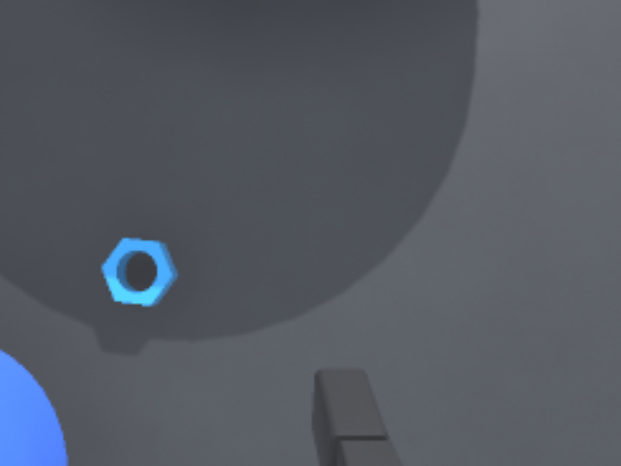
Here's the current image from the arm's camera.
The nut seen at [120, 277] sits 21 cm from the camera.
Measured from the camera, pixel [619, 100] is 22 cm away.
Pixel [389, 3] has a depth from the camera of 22 cm.
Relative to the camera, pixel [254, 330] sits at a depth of 21 cm.
